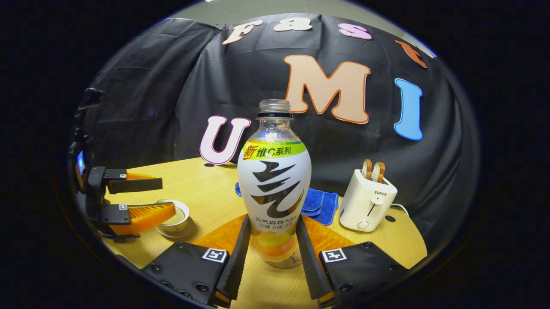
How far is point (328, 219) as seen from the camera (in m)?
0.322

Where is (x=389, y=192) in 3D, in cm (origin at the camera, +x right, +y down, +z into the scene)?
(26.1, 8.9, 22.2)

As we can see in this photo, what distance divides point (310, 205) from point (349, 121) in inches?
14.27

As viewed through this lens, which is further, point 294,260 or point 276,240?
point 294,260

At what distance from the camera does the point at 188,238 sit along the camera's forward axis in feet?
0.574

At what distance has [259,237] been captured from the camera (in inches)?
4.28

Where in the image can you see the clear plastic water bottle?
(275, 189)

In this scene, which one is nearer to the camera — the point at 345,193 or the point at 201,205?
the point at 201,205

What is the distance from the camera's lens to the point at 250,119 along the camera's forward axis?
0.621m

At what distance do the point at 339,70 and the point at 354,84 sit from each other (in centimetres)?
9.6

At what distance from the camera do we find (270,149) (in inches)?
3.42

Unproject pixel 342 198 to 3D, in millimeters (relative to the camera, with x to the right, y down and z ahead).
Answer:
(263, 185, 472)

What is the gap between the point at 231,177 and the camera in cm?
52.5

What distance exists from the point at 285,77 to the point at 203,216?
0.661 m

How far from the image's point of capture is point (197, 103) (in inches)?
25.00

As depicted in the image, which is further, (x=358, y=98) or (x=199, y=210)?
(x=358, y=98)

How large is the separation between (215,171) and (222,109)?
372 mm

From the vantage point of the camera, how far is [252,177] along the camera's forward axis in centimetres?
8.7
